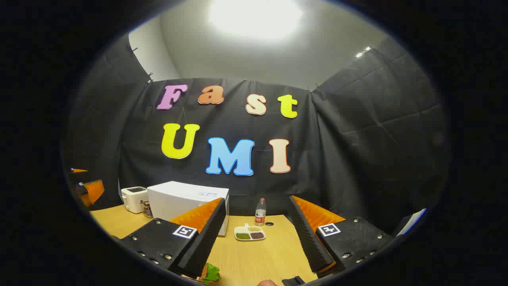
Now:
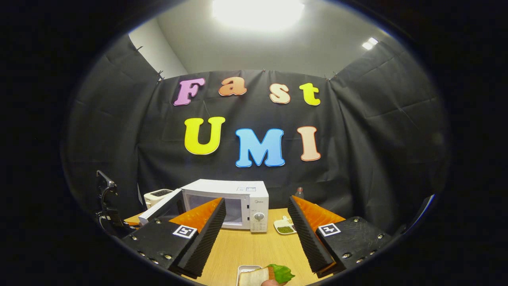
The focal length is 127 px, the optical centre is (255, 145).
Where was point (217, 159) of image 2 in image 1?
[189, 164]
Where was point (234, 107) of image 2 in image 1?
[210, 115]
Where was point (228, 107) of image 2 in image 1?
[205, 114]
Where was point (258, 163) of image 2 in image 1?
[227, 172]
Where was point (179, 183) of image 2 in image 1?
[153, 183]
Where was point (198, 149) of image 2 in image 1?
[173, 153]
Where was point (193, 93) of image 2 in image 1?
[174, 99]
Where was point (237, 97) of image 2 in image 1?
[214, 105]
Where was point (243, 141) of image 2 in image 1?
[215, 149]
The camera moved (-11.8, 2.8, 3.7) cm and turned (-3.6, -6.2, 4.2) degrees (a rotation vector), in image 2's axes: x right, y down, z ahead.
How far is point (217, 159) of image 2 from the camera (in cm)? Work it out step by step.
Same point in image 1: (189, 164)
Lens distortion: too large to triangulate
Depth by eye ≈ 85.9 cm
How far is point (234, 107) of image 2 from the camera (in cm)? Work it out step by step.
Same point in image 1: (210, 115)
Lens distortion: too large to triangulate
Depth by eye ≈ 93.3 cm
